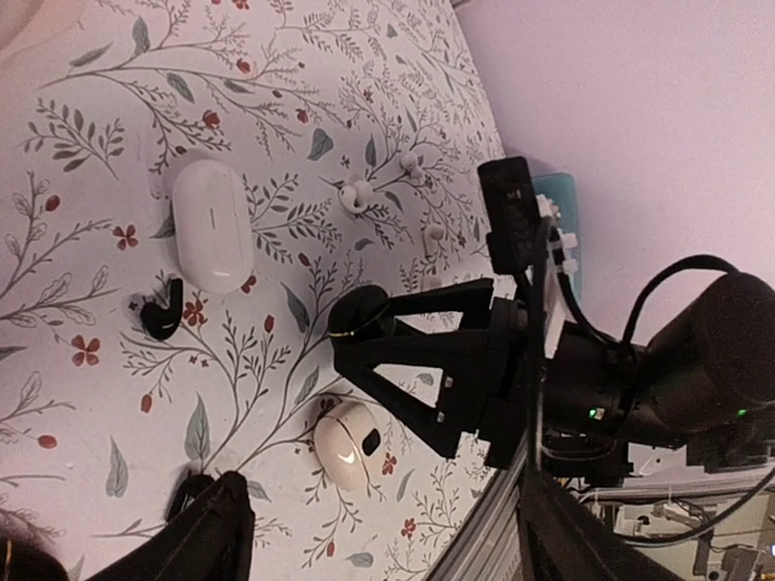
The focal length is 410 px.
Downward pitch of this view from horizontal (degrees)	36
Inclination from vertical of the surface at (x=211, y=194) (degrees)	83
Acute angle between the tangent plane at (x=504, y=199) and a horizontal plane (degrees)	72
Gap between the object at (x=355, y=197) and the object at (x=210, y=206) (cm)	9.8
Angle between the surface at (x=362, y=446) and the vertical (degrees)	89
